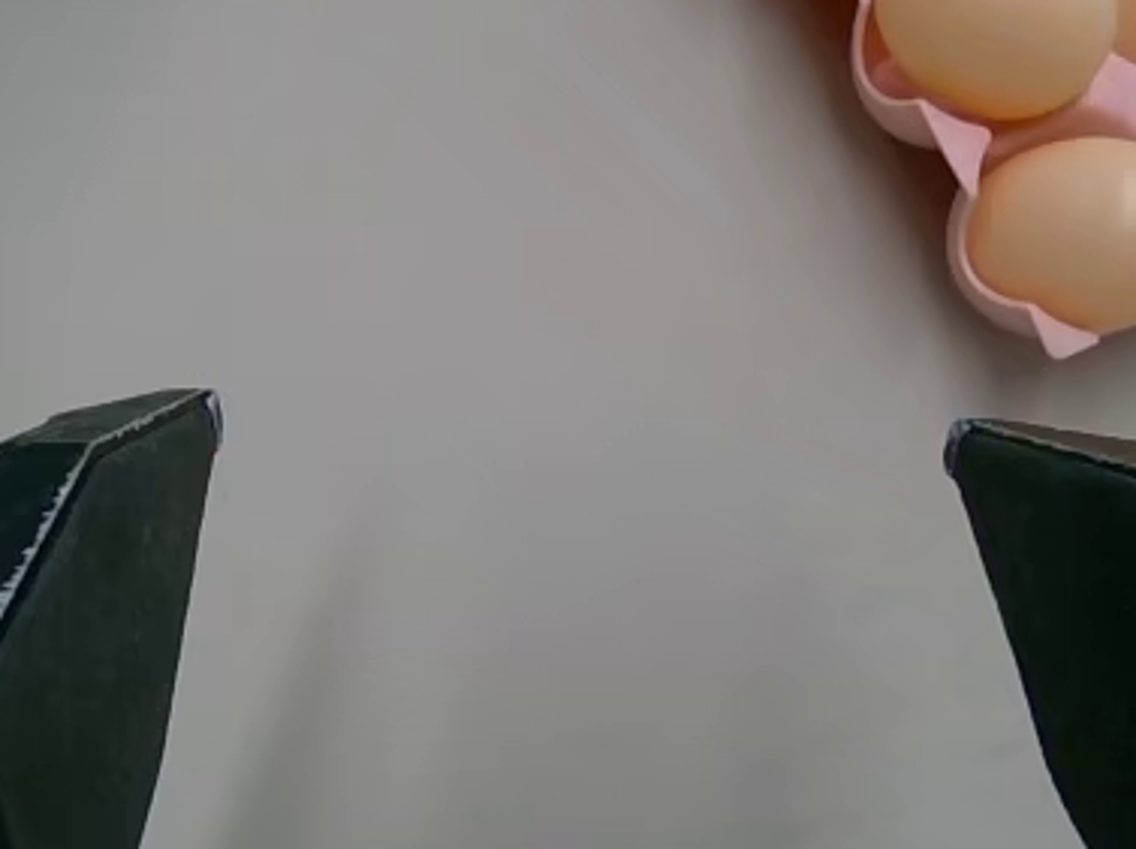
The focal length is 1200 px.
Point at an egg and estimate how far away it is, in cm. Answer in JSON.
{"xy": [1095, 233], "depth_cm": 21.9}
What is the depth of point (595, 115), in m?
0.251
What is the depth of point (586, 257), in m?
0.236
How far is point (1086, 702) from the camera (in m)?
0.083
